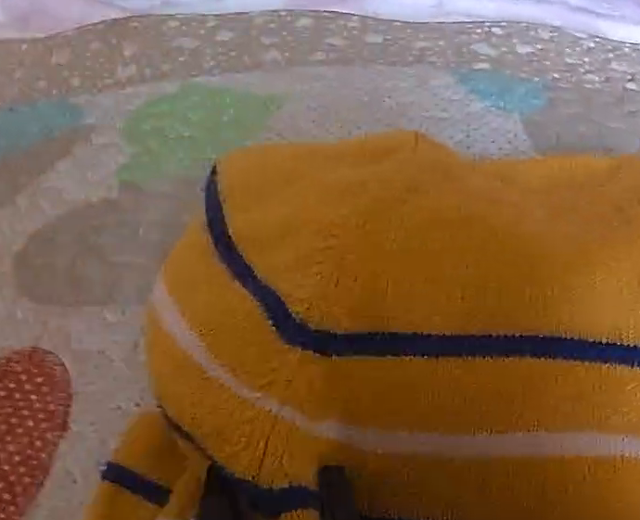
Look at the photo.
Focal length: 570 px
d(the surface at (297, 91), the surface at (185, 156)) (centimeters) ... 7.1
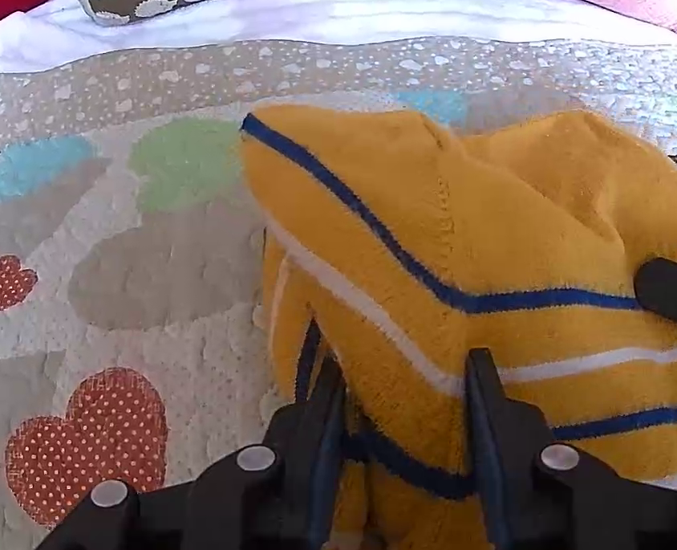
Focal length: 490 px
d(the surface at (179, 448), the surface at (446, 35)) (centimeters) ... 37.7
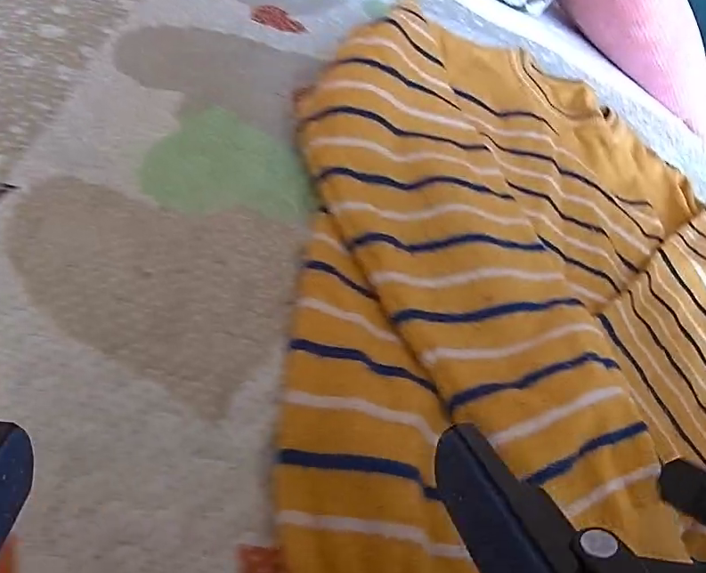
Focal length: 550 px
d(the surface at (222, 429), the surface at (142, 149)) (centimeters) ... 14.8
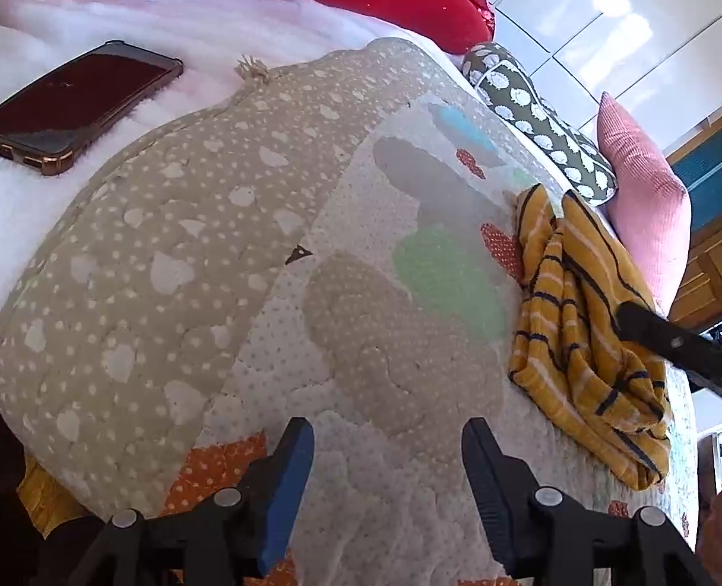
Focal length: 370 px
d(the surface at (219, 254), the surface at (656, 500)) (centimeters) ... 47.0
